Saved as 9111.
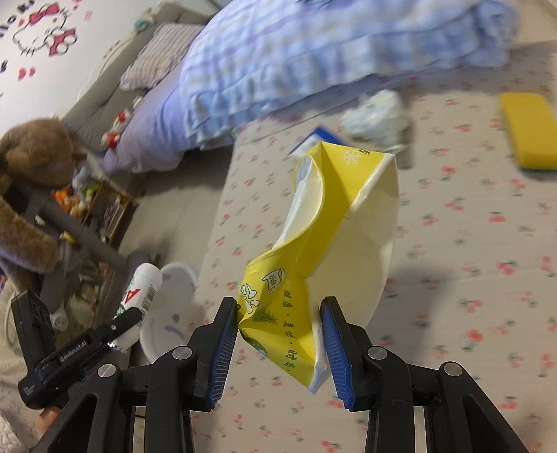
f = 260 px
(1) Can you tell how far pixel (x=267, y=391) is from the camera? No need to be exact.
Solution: Approximately 24 centimetres
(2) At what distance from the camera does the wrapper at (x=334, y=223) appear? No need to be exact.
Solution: Approximately 10 centimetres
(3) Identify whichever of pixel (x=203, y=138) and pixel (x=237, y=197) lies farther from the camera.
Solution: Pixel (x=203, y=138)
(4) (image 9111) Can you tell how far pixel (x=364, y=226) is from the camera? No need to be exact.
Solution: Approximately 11 centimetres
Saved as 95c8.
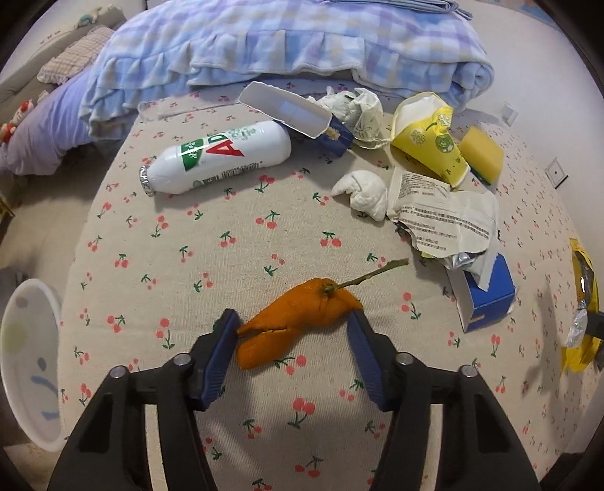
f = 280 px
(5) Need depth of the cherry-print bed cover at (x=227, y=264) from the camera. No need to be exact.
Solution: Approximately 14 centimetres
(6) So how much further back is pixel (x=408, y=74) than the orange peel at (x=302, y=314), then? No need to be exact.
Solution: Approximately 9 centimetres
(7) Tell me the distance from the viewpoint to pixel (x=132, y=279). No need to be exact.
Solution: Approximately 13 centimetres
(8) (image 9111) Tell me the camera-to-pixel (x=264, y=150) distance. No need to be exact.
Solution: Approximately 40 centimetres
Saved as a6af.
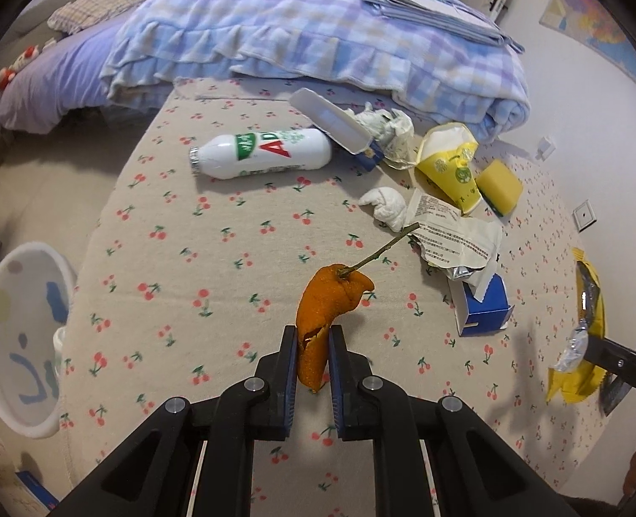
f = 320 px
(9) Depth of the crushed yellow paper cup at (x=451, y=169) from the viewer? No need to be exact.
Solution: Approximately 22 centimetres
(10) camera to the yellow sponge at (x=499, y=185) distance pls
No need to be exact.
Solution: Approximately 25 centimetres
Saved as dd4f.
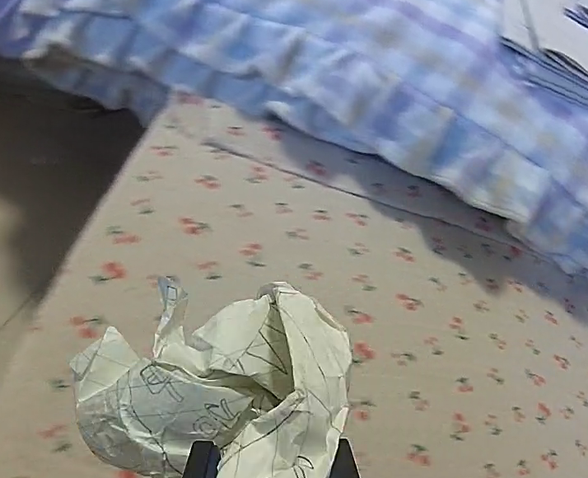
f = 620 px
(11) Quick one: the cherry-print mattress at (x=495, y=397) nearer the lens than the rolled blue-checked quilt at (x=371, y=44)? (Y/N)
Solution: Y
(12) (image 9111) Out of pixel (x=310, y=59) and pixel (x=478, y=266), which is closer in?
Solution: Pixel (x=478, y=266)
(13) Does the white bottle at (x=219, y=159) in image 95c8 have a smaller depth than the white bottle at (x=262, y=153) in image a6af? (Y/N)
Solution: Y
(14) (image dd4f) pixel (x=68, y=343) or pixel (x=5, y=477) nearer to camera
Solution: Pixel (x=5, y=477)
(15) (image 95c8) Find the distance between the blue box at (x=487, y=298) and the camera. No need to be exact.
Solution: Approximately 11 centimetres
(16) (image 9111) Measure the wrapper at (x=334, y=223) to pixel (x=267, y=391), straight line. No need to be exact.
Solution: Approximately 22 centimetres
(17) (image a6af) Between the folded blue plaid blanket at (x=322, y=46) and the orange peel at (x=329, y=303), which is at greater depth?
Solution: The folded blue plaid blanket
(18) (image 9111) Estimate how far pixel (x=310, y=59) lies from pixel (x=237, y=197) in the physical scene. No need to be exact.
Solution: Approximately 23 centimetres
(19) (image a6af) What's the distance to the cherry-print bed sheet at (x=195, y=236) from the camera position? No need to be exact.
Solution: Approximately 18 centimetres
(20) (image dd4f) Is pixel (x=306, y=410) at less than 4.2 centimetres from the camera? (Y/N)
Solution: N
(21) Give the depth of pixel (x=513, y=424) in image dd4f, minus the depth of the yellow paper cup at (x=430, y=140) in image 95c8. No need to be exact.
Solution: 15 centimetres
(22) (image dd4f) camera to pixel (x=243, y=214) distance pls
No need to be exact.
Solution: Approximately 34 centimetres
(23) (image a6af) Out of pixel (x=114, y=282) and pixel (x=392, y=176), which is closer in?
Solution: Pixel (x=114, y=282)
